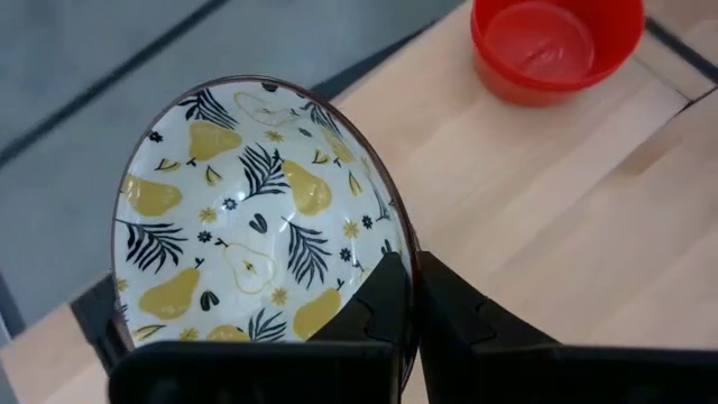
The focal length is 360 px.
How far is it from the point at [88, 255] over to the point at [577, 62] (centimetres)? Round it.
Straight line: 150 cm.
How far is it from the point at [66, 345] over to the point at [226, 319] (centimetres)? Round it.
Straight line: 43 cm.
How far is it from the point at [297, 248] over to the point at [329, 62] (centimetres)? Round it.
Straight line: 130 cm.
Estimate the distance between the camera and the point at [226, 319]. In centimetres, please. Round it.
That's 16 cm.
Give me the range from the camera to the point at [123, 127]. In centimetres, please. Round it.
Its depth is about 134 cm.
